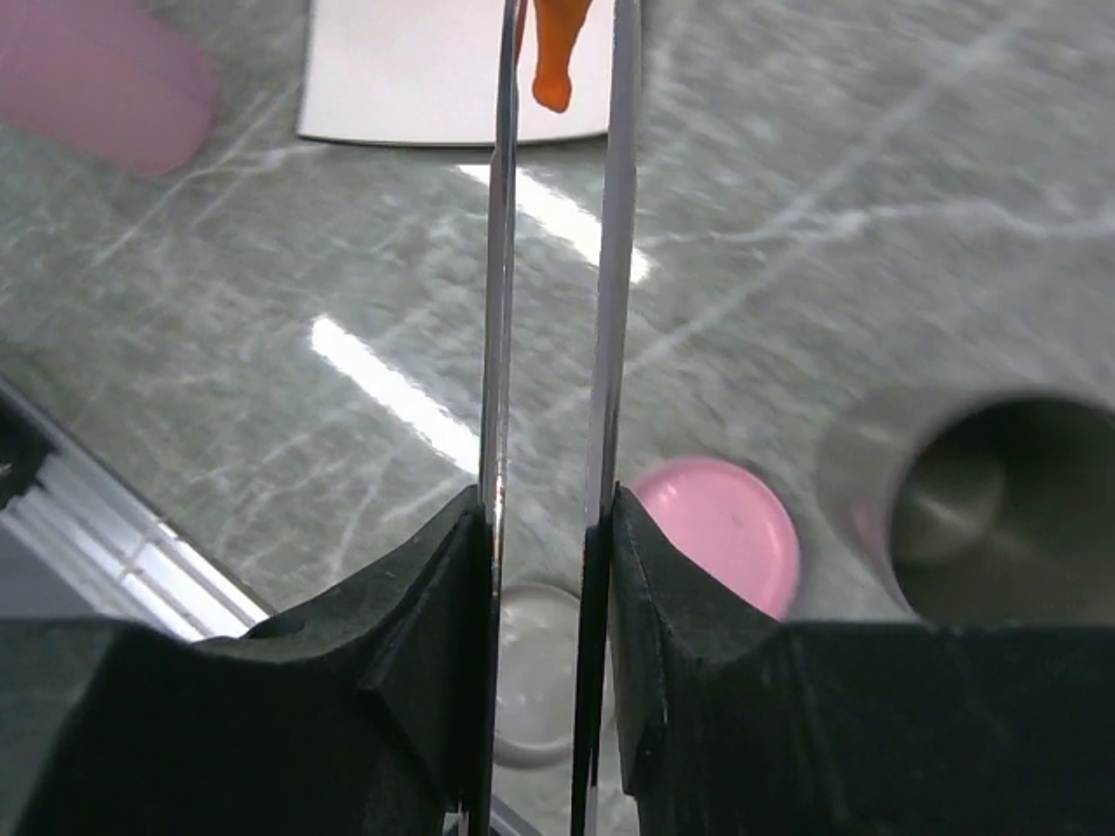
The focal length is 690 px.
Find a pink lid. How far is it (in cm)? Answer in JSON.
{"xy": [722, 518], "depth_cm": 41.8}
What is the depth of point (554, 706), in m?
0.449
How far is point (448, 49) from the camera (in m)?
0.435
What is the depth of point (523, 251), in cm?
44.2
